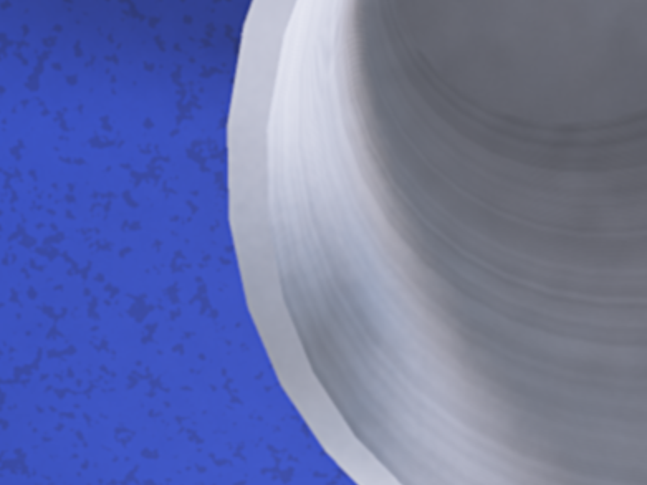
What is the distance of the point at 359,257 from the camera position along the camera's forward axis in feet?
0.400

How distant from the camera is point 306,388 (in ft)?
0.331

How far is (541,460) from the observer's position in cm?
12.2

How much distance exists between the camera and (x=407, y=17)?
0.179 metres

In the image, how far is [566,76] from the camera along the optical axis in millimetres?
183

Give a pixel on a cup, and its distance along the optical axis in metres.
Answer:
(623, 222), 0.164 metres

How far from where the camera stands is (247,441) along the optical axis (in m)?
0.218
